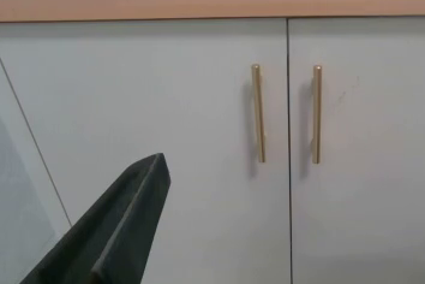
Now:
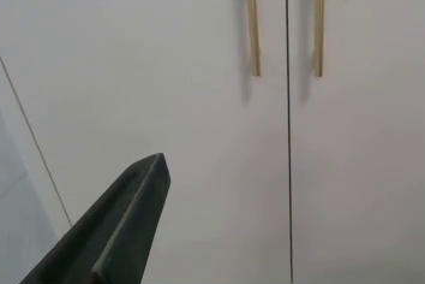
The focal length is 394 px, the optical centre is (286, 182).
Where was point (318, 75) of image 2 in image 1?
[316, 162]
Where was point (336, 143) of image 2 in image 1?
[332, 211]
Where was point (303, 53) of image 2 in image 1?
[302, 140]
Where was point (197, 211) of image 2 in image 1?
[207, 264]
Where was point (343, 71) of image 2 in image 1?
[338, 154]
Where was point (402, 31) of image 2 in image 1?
[390, 124]
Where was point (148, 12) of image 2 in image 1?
[166, 107]
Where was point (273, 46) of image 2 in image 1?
[276, 134]
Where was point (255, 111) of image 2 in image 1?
[259, 185]
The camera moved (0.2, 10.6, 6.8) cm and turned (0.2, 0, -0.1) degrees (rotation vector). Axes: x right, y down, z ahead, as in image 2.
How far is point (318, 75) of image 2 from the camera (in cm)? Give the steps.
Match in image 1: (316, 162)
Lens distortion: small
Corrected for the turn = (316, 162) rotated by (-0.2, 0, 0.1) degrees = (316, 163)
Parallax in y = 163 - 75 = 88 px
Pixels from centre = 163 - 182 = -19 px
Depth = (focal length * move down - pixels from centre * move ahead) / parallax = (394 * 10.6 - (-19) * 6.8) / 88 = (4176.4 - (-129.2)) / 88 = 4305.6 / 88 = 48.9 cm
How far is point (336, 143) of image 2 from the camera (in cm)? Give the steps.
Match in image 1: (332, 211)
Lens distortion: small
Corrected for the turn = (332, 211) rotated by (-0.2, 0, 0.1) degrees = (332, 212)
Parallax in y = 212 - 143 = 69 px
Pixels from centre = 212 - 182 = 30 px
Depth = (focal length * move down - pixels from centre * move ahead) / parallax = (394 * 10.6 - 30 * 6.8) / 69 = (4176.4 - 204) / 69 = 3972.4 / 69 = 57.6 cm
